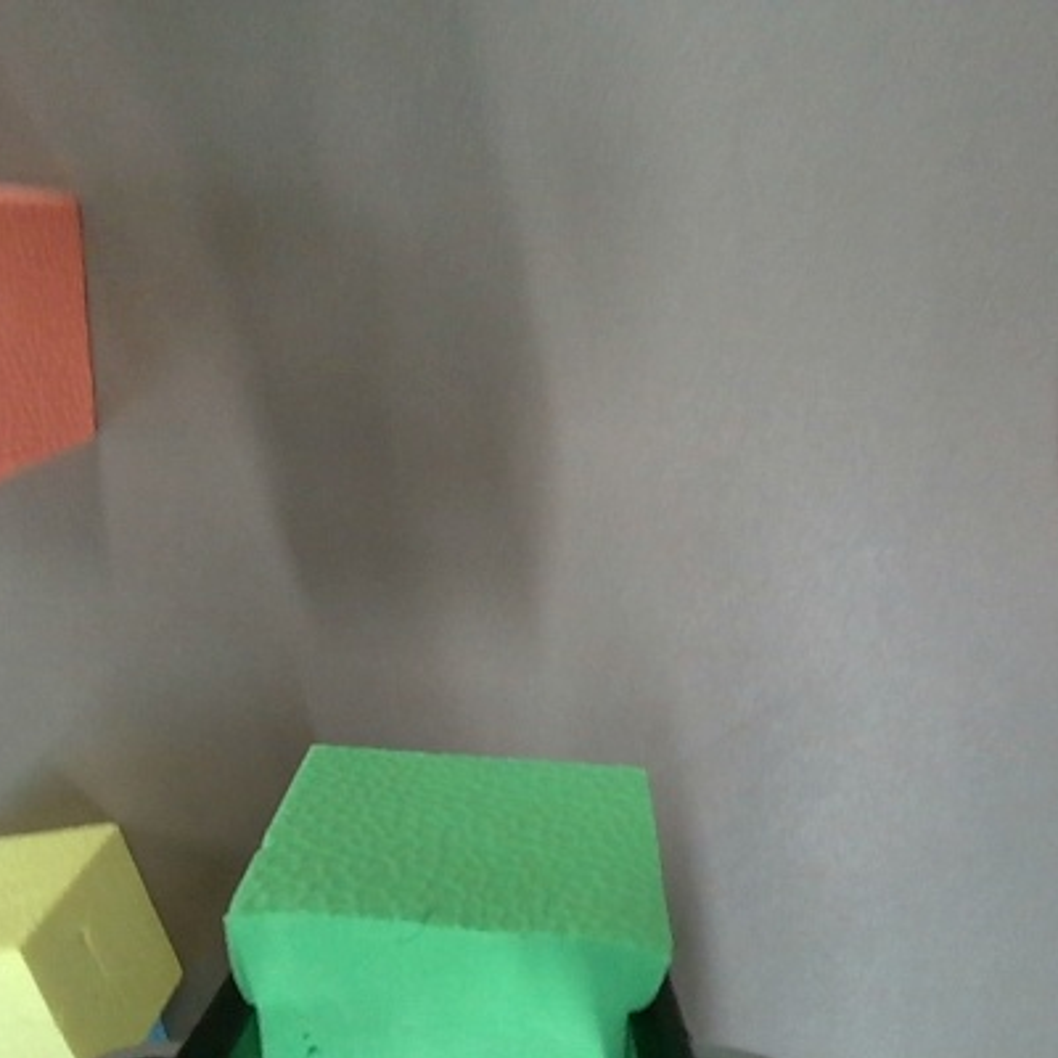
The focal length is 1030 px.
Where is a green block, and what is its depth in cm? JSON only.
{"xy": [445, 924], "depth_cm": 13.0}
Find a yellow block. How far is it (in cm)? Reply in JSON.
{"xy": [22, 964], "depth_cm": 27.5}
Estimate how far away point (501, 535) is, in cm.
27.3
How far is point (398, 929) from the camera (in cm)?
13.0
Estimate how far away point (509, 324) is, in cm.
25.1
